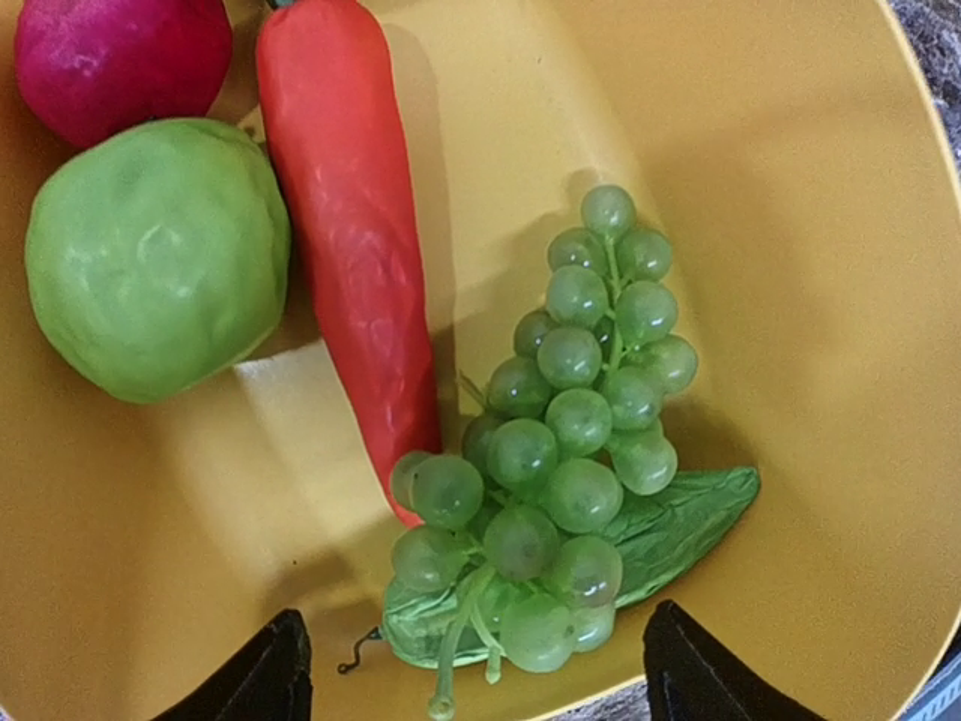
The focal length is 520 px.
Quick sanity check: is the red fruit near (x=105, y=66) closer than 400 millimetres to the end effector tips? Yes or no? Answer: yes
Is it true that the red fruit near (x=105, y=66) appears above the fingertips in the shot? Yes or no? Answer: yes
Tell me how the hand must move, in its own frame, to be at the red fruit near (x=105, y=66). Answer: 10.4 centimetres left, 12.1 centimetres up, 6.4 centimetres forward
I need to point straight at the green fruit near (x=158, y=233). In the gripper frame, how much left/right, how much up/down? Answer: 7.1 centimetres left, 7.3 centimetres up
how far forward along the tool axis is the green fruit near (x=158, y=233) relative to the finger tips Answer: 3.8 centimetres
